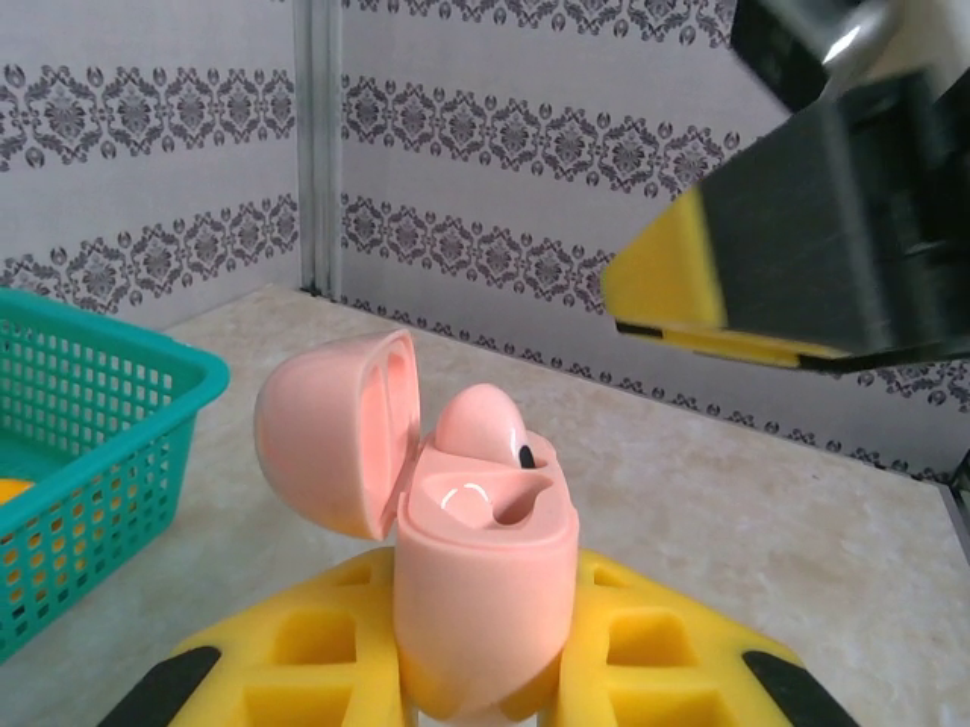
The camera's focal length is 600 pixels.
[request] Looking at the seated earbud @ (479, 424), how wide is it in centimeters?
[reply] 1.2
[request] Which is nearer in depth, the pink charging case @ (476, 496) or the basket @ (102, 394)?
[reply] pink charging case
[request] Find the distance between the seated earbud @ (479, 424) and the basket @ (102, 394). (Unit: centimeters)
[reply] 39.7
